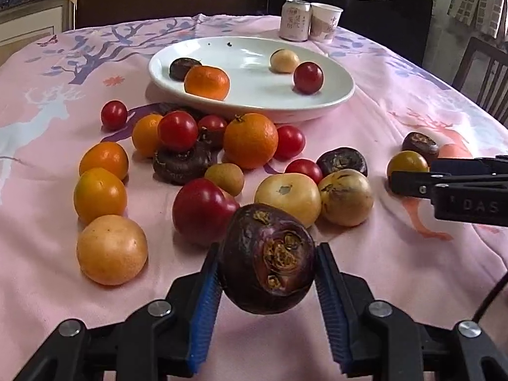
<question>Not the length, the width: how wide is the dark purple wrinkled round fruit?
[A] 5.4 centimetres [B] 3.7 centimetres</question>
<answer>B</answer>
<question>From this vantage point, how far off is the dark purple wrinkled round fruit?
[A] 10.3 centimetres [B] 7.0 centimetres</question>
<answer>A</answer>
